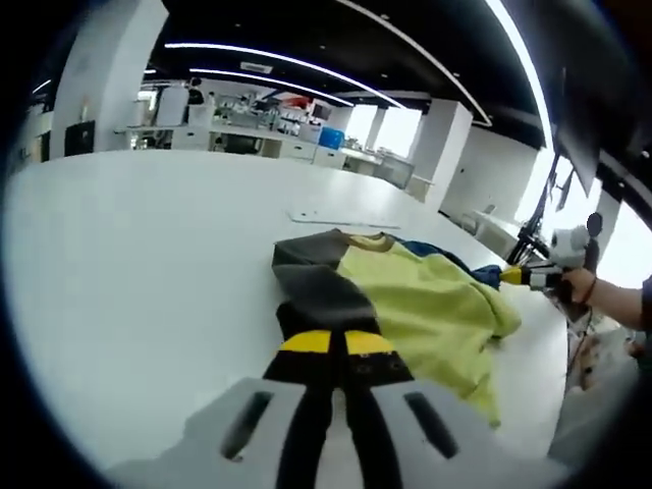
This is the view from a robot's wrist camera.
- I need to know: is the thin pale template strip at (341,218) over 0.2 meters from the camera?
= yep
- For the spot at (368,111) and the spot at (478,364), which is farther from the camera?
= spot at (368,111)
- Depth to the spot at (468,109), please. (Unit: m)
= 3.40
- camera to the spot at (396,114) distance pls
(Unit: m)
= 5.40
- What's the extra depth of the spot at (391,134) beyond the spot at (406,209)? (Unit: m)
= 4.80
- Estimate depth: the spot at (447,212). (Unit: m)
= 4.82
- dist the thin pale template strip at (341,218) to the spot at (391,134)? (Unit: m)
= 6.13
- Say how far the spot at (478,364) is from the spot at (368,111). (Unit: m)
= 7.37
